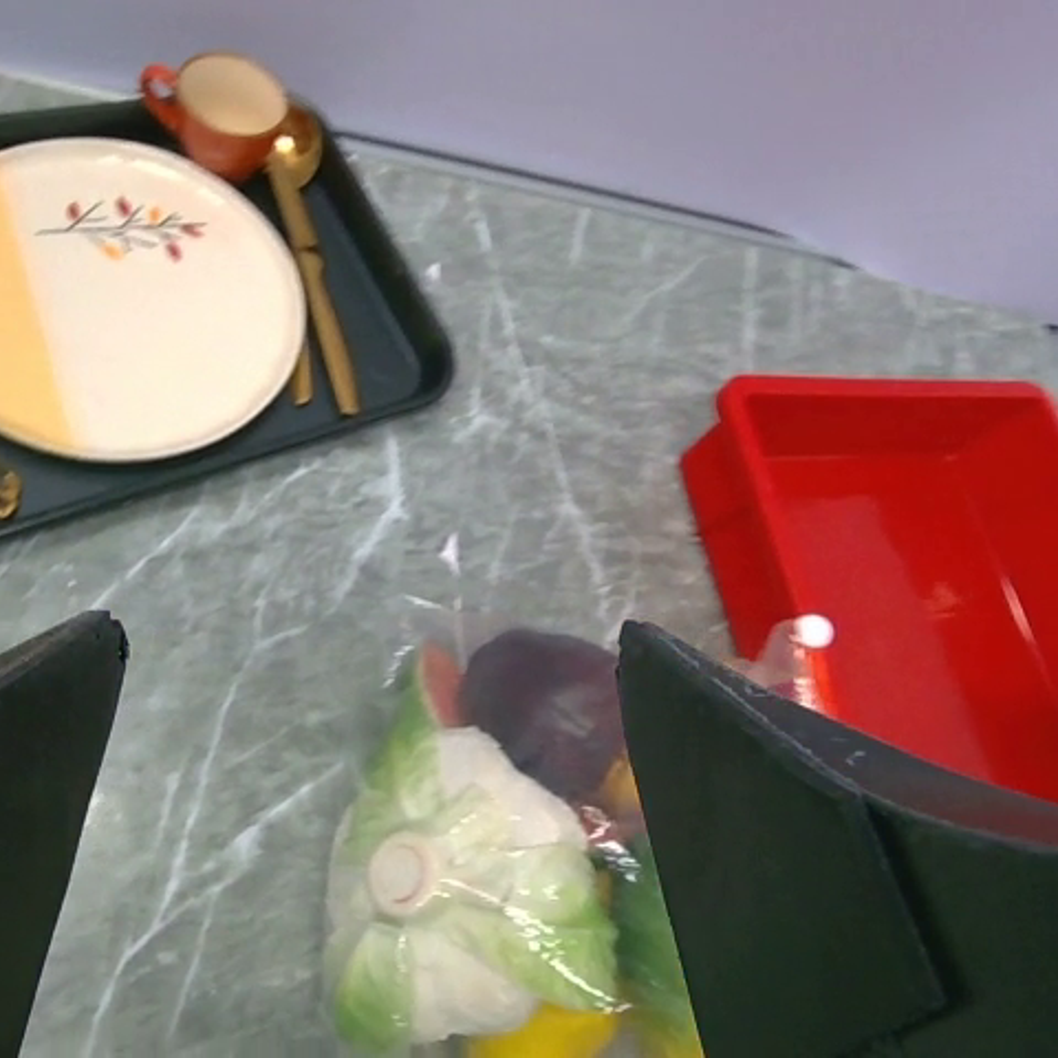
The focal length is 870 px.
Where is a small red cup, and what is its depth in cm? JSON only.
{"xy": [225, 106], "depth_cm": 49.3}
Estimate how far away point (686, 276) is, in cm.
64.3
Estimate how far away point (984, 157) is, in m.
0.618
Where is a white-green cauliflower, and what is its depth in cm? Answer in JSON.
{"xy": [461, 884], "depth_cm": 32.3}
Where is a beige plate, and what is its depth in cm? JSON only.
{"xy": [100, 298], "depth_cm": 46.8}
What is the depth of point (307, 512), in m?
0.469
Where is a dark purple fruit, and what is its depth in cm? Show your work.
Pixel: (549, 695)
Endpoints: (512, 761), (587, 641)
Size in the image = sqrt((587 - 512)**2 + (761 - 641)**2) = 142 px
Physical size ~ 6.4 cm
Depth = focal length * physical size / size in the image = 870 * 6.4 / 142 = 39.2 cm
